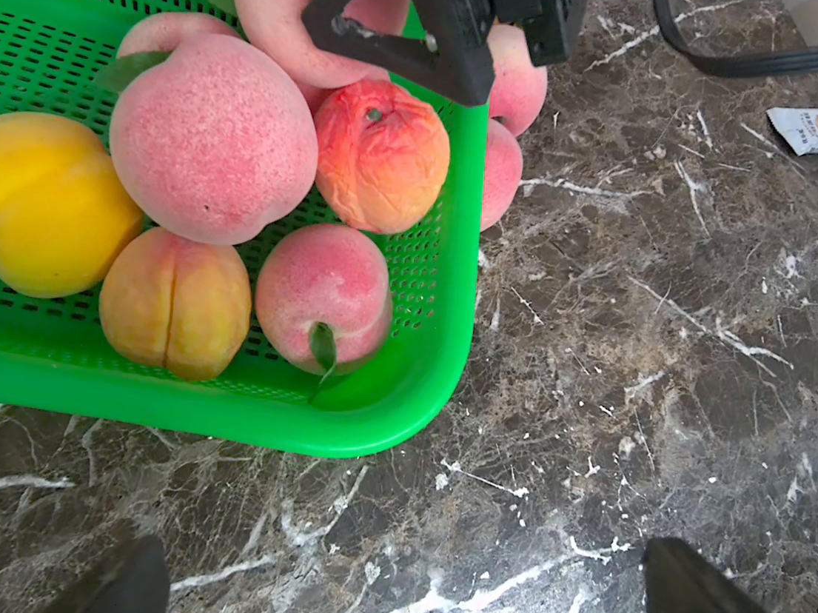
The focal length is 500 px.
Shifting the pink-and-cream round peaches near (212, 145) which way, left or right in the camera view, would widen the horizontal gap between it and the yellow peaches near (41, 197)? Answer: right
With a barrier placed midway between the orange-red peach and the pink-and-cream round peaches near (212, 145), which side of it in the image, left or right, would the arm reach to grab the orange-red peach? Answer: right
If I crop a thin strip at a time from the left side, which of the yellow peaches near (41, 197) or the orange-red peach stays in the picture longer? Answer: the orange-red peach
